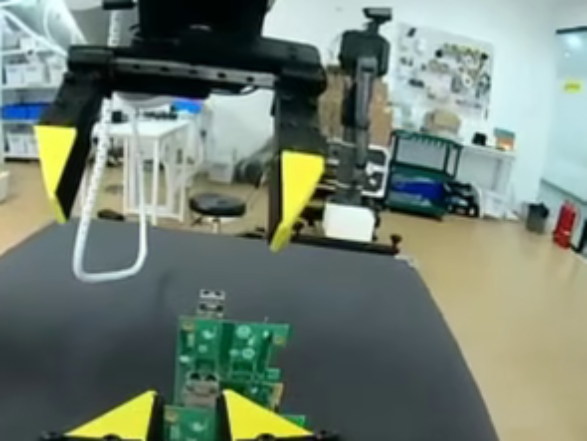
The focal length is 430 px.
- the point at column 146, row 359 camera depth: 41 centimeters.
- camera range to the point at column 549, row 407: 152 centimeters.
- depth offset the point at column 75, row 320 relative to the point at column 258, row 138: -383 centimeters.
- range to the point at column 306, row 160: 18 centimeters.
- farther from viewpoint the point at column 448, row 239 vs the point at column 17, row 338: The point at column 448, row 239.
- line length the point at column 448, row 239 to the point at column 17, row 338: 346 centimeters.
